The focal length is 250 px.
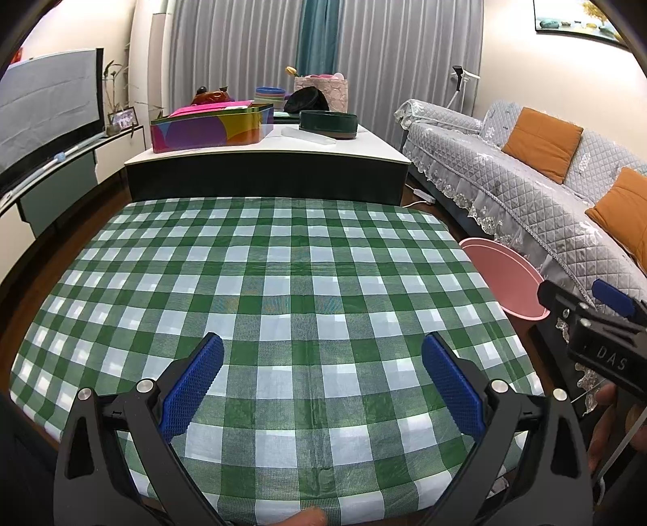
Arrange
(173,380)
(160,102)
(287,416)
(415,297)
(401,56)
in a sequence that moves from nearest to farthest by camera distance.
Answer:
(173,380), (287,416), (415,297), (160,102), (401,56)

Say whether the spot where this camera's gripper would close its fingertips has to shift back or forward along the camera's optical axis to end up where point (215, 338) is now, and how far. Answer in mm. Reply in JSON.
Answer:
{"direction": "back", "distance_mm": 29}

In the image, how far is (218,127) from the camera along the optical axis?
39.2cm

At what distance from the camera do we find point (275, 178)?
433 mm

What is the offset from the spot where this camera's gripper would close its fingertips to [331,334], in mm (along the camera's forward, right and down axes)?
(111, 8, 35)

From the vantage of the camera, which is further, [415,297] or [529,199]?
[529,199]

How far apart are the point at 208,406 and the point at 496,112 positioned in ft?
7.48

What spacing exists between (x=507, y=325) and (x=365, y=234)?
260 mm

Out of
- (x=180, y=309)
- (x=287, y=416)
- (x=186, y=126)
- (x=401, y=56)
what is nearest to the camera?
(x=287, y=416)

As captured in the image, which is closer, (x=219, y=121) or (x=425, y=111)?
(x=219, y=121)

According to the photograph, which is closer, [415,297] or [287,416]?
[287,416]

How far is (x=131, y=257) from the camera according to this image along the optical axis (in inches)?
11.76

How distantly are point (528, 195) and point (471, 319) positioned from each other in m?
0.66

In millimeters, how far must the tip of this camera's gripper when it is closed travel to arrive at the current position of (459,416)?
83

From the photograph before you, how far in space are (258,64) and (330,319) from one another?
2.27 metres

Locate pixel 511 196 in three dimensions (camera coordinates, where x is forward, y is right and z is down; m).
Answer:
(0.676, 0.666, -0.238)

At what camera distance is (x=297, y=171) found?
429mm

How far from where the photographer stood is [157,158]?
37.9 centimetres

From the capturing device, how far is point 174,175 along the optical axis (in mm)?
408

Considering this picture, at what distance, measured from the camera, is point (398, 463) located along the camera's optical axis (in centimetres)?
14.2

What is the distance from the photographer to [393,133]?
2.06m

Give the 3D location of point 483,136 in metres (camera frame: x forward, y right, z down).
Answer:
(1.491, 1.268, -1.017)

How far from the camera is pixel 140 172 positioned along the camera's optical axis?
39.0cm

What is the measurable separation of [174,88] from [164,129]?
2049 millimetres

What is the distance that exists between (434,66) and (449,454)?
2.65m

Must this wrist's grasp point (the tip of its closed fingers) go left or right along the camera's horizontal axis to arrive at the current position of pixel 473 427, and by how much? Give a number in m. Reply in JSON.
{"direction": "right", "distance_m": 0.048}

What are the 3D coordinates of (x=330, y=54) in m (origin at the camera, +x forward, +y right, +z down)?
(1.560, 0.057, -1.773)
